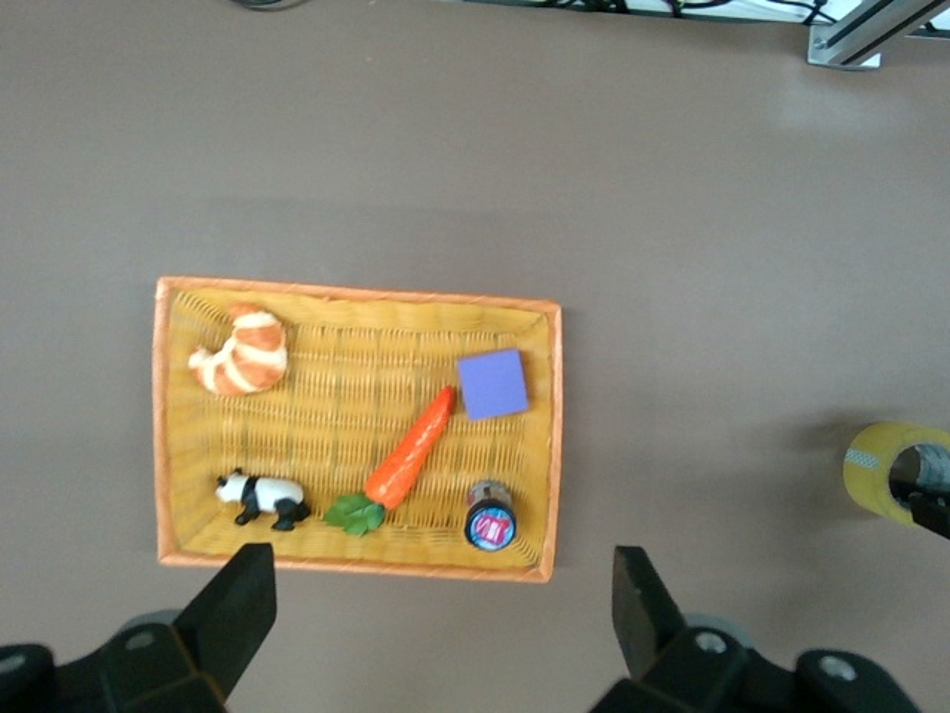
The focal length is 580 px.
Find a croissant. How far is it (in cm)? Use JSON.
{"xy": [248, 364], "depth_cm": 56.6}
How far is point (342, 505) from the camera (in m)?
0.60
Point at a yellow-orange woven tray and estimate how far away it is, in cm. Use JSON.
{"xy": [371, 355], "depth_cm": 62.1}
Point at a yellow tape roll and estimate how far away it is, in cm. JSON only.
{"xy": [879, 444], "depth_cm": 61.8}
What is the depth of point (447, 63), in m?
0.61
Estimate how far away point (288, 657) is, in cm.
63.6
